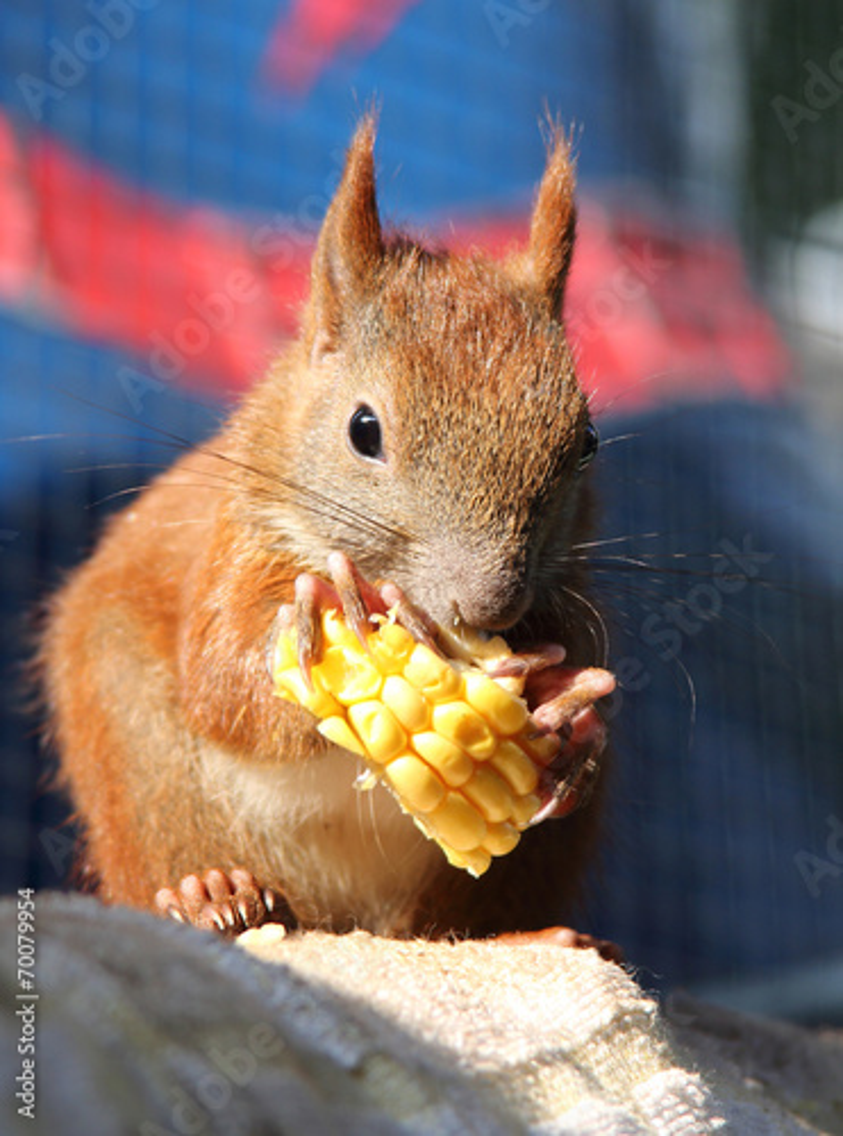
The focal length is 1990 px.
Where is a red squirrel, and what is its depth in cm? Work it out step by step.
Location: (355, 525)
Edge pixels: (198, 921), (553, 137)
Apparent size = √((553 - 198)² + (921 - 137)²) = 861 px
Actual size ≈ 14.0 cm
Distance from the camera = focal length × actual size / apparent size = 1990 × 14.0 / 861 = 32.4 cm
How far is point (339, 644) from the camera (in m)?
0.285
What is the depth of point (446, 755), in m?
0.276
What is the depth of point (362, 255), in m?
0.331
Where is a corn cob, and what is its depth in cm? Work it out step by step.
Location: (428, 730)
Edge pixels: (285, 632), (532, 816)
Apparent size = √((532 - 285)² + (816 - 632)²) = 308 px
Actual size ≈ 4.3 cm
Distance from the camera = focal length × actual size / apparent size = 1990 × 4.3 / 308 = 27.8 cm
